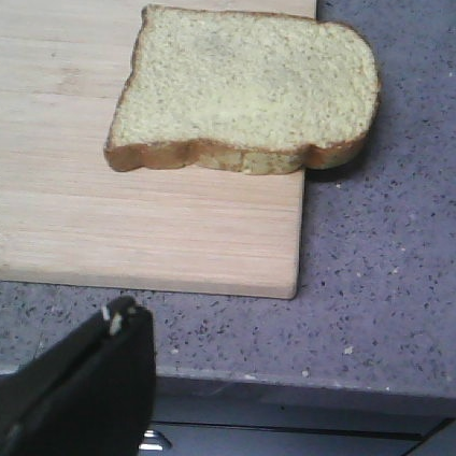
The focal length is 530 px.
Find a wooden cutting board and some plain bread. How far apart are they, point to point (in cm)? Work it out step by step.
Wooden cutting board: pixel (45, 132), depth ~ 29.2 cm
Plain bread: pixel (245, 90), depth ~ 29.3 cm
Offset in the image plane ~ 11.2 cm
Depth offset = 29.3 - 29.2 = 0.1 cm
Total distance = sqrt(offset in the image plane**2 + depth offset**2) = sqrt(11.2**2 + 0.1**2) = 11.2 cm
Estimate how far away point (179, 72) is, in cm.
30.0
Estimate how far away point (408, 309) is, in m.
0.258
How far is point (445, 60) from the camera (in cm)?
36.1
